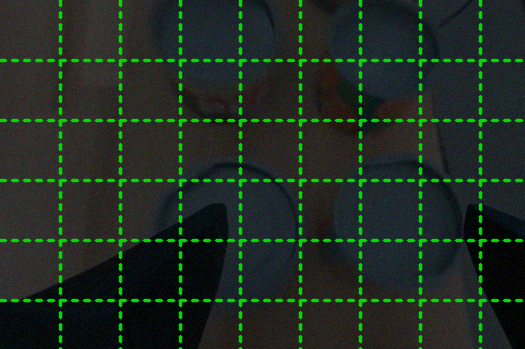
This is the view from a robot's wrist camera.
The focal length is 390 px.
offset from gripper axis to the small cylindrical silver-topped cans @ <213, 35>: Left by 61 mm, then up by 42 mm
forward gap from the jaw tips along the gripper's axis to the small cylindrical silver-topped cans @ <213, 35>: 104 mm
